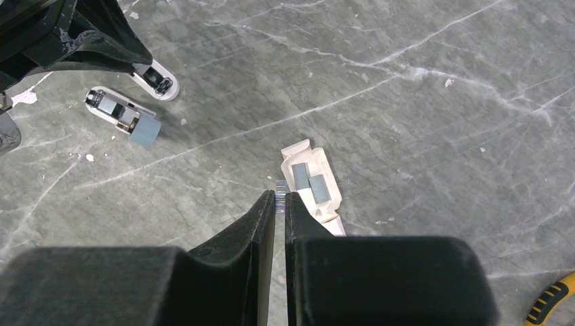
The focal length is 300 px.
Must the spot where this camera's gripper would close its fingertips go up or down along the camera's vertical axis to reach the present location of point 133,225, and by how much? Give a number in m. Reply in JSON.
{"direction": "down", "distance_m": 0.043}

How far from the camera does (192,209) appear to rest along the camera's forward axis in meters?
0.284

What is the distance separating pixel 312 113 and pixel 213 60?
0.109 meters

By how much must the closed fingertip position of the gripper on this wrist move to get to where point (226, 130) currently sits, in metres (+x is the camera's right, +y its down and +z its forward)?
(-0.059, -0.048, 0.136)

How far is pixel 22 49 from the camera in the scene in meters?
0.135

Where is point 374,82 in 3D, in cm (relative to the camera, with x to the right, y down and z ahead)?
(8.2, -7.9, 29.3)

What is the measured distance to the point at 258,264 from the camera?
75 mm

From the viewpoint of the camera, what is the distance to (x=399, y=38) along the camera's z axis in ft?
0.964

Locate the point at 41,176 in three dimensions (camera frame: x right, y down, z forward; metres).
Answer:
(-0.238, 0.014, 0.276)

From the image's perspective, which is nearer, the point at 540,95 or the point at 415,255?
the point at 415,255

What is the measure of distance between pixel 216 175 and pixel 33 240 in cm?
18.3

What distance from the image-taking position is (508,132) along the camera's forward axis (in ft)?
0.987

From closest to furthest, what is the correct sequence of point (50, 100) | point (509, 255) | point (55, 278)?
point (55, 278), point (50, 100), point (509, 255)

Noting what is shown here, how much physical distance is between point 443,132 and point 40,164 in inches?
15.51

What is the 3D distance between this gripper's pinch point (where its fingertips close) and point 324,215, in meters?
0.147

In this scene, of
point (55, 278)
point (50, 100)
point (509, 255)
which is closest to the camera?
point (55, 278)

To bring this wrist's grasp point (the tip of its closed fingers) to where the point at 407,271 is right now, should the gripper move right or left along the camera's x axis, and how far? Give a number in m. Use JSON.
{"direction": "right", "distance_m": 0.018}

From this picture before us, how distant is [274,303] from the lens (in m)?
0.290

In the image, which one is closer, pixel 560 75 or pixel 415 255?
pixel 415 255

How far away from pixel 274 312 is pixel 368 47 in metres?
0.279

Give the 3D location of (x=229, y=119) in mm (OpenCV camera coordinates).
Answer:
(-61, -41, 285)

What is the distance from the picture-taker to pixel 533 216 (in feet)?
0.994

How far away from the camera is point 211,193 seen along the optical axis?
0.285 meters

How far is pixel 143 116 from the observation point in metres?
0.215

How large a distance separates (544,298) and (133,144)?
0.437 m

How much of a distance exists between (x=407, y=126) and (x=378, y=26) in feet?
0.343
